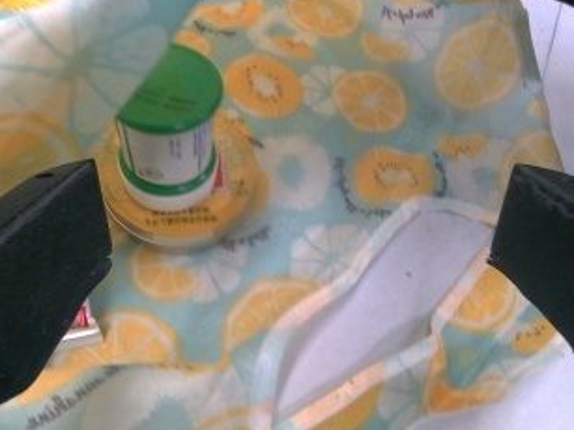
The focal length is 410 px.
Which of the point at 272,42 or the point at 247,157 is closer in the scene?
the point at 247,157

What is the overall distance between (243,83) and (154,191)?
0.362 feet

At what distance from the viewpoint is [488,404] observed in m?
0.183

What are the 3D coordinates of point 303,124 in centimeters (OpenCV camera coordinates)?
(0.9, -5.2, 23.3)

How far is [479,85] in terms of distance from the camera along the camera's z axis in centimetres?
23.9

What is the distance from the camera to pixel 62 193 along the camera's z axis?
0.214 ft

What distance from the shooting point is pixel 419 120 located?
0.249 metres

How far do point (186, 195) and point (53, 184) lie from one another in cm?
9.6

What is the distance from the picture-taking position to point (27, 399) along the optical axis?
0.349 ft

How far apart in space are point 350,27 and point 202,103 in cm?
18.5

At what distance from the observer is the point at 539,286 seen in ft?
0.265

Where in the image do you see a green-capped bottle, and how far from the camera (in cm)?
(167, 131), 12.7 cm

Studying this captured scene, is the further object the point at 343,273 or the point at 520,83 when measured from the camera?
the point at 520,83

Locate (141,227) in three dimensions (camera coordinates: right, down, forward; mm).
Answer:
(-60, 5, 163)

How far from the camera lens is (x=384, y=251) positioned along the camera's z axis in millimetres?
206

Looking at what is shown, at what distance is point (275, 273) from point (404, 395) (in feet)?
0.252

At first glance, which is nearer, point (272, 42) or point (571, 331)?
point (571, 331)

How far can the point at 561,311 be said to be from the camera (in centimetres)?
7.6
